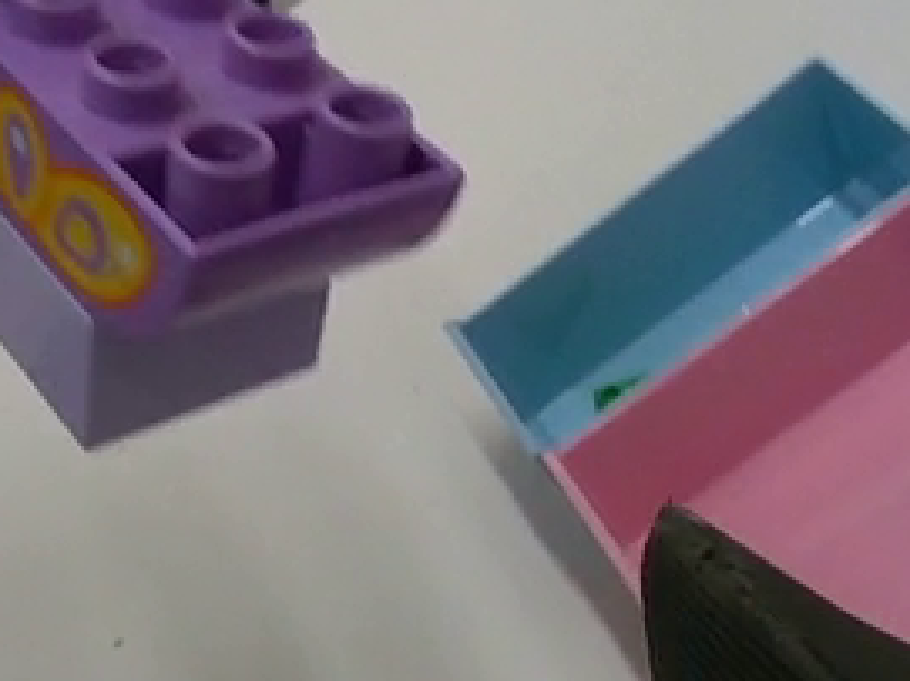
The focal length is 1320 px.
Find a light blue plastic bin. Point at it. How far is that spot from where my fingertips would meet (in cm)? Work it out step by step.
Where the fingertips would meet: pixel (297, 535), depth ≈ 14.9 cm
Light blue plastic bin: pixel (767, 199), depth ≈ 50.8 cm
Forward = object depth − fingertip depth = 50.8 − 14.9 = 35.9 cm
Right of the fingertips ≈ 16.6 cm
Down from the fingertips ≈ -9.0 cm
Distance = √(forward² + right² + down²) = √(35.9² + 16.6² + (-9.0)²) = 40.6 cm
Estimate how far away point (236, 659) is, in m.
0.56
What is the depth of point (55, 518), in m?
0.66
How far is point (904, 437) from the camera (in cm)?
45.5
